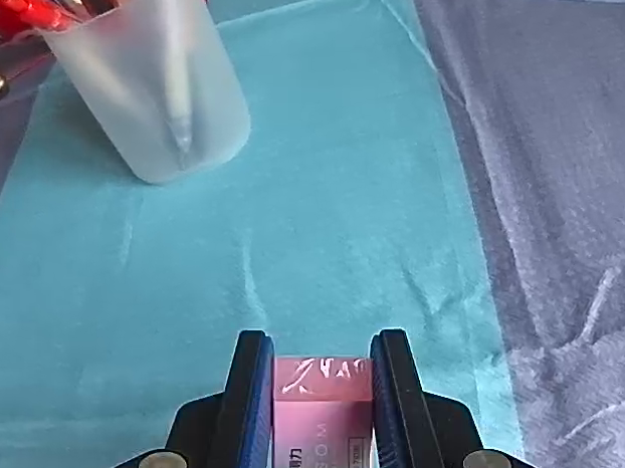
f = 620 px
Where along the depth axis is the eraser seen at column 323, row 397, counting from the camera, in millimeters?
109 mm
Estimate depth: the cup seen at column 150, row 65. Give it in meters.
0.244 m
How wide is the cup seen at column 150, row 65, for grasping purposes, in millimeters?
66 mm
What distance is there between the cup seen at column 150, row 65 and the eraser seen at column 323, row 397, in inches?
6.9 in
